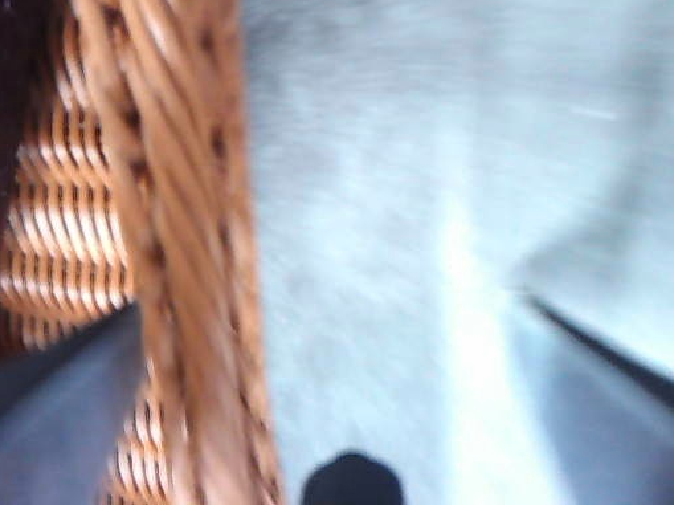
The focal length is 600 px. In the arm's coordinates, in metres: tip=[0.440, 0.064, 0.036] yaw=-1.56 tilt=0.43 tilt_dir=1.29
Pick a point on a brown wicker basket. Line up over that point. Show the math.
Brown wicker basket: pixel (130, 207)
Where the gripper would land: (371, 273)
Gap right in the image ≈ -0.031 m
Gap up in the image ≈ 0.026 m
Image right, in the arm's axes = (cos(yaw), sin(yaw)) = (cos(-1.56), sin(-1.56)) = (0.011, -1.000)
Image up, in the arm's axes = (-sin(yaw), cos(yaw)) = (1.000, 0.011)
Move = gap right × image right + gap up × image up = -0.031 × (0.011, -1.000) + 0.026 × (1.000, 0.011) = (0.026, 0.031) m
Goal = tip + move = (0.440, 0.064) + (0.026, 0.031) = (0.466, 0.095) m
Length of the move = √(0.026² + 0.031²) = 0.040 m
Lined up already (within 0.02 m)? 0.040 ≥ 0.02, so no
